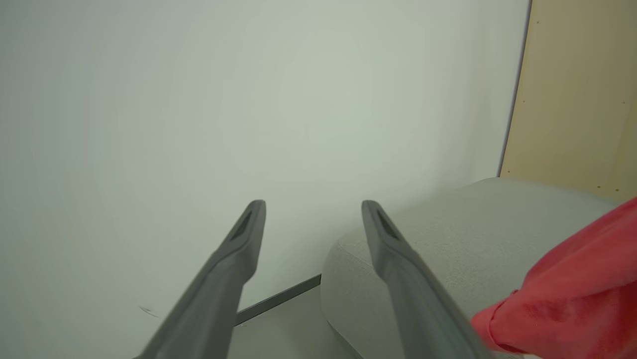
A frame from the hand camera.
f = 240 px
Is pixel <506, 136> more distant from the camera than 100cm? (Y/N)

Y.

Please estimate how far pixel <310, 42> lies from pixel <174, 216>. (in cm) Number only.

62.9

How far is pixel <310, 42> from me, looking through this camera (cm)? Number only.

74.1

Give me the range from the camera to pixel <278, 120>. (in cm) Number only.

74.0

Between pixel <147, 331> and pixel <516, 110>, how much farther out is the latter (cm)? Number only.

84.9

